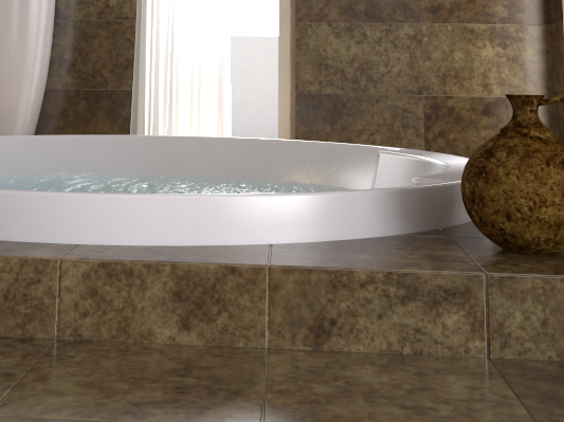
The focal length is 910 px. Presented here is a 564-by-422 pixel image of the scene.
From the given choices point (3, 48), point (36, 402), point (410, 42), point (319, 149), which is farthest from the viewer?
point (410, 42)

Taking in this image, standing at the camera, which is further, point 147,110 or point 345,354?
point 147,110

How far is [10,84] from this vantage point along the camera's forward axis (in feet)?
14.1

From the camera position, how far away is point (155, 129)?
464cm

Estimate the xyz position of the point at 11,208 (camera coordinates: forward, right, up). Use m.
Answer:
(1.66, -0.48, 0.00)

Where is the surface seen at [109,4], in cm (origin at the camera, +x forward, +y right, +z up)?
(462, -89, 102)

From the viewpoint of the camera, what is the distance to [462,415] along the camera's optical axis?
129 cm

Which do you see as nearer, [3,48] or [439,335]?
[439,335]

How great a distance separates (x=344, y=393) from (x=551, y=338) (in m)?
0.38

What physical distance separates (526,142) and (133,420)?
82 centimetres

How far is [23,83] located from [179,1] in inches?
34.7

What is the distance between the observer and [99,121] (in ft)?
15.4

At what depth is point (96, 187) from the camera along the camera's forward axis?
2.88 metres

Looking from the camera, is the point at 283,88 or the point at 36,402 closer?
the point at 36,402

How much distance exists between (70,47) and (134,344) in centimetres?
339

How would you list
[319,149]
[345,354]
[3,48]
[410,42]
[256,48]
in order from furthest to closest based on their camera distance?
[256,48] → [410,42] → [3,48] → [319,149] → [345,354]

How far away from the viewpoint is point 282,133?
480 centimetres

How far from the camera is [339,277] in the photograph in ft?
5.02

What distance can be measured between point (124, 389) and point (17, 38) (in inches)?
128

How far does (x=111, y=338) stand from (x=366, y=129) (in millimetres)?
3277

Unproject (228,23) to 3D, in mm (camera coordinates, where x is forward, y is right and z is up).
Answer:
(4624, -266, 922)

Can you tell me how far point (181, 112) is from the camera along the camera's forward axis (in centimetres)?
466

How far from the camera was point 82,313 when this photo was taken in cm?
154
